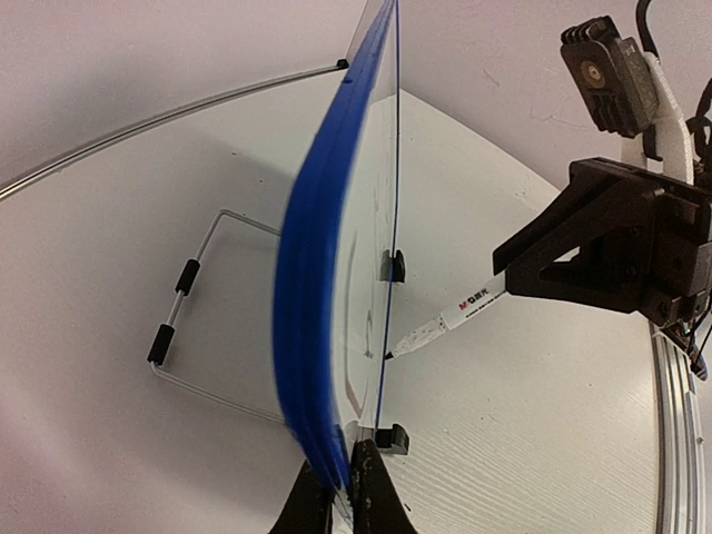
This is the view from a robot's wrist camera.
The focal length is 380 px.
[request] For this image, determine the depth of the surface at (233,314). In m, please. Leave out the unit.
[reply] 0.274
[request] For this image, determine the depth of the surface at (125,38). In m, please. Leave out the unit.
[reply] 0.320
[request] For this image, determine the depth of the surface at (208,269). In m, please. Leave out the unit.
[reply] 0.292
[request] For this image, determine the depth of the surface at (86,217). In m, please. Leave out the unit.
[reply] 0.282
[request] For this image, determine the depth of the surface at (227,60). In m, please. Leave out the unit.
[reply] 0.488
[request] For this image, determine the depth of the surface at (528,483). In m, please. Leave out the unit.
[reply] 0.243
